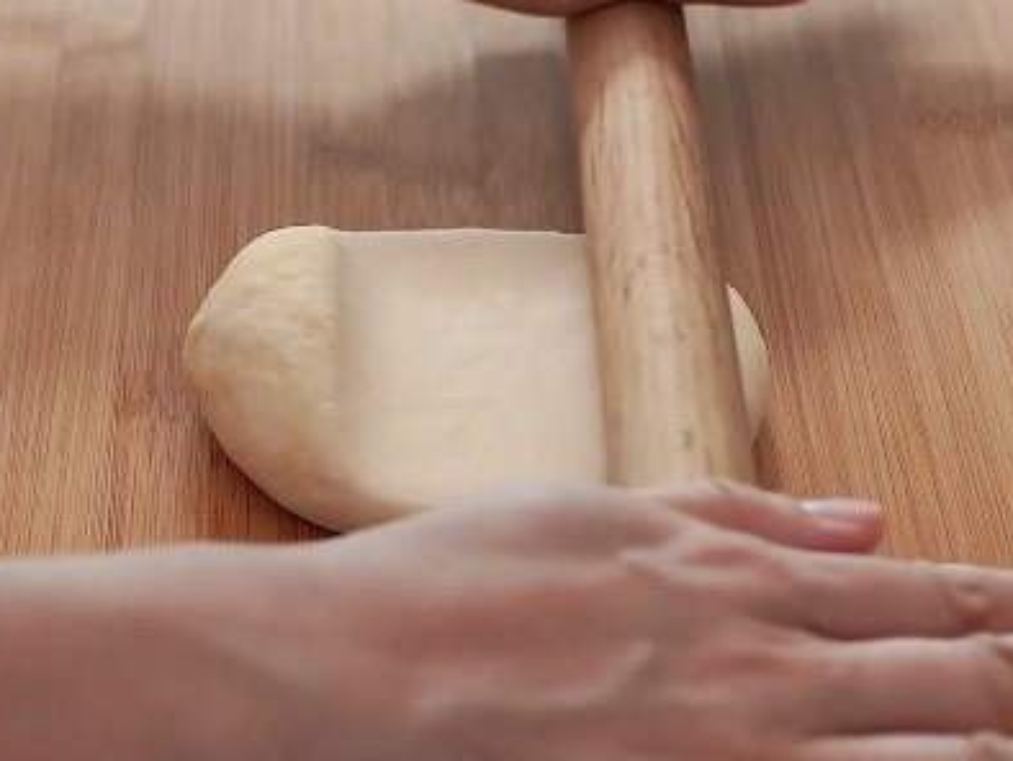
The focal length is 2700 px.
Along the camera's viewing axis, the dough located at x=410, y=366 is 24 inches out.
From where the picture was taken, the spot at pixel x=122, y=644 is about 19 inches away.
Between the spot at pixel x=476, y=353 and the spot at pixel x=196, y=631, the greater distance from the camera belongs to the spot at pixel x=476, y=353.
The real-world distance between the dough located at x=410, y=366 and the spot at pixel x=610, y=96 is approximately 4 inches.
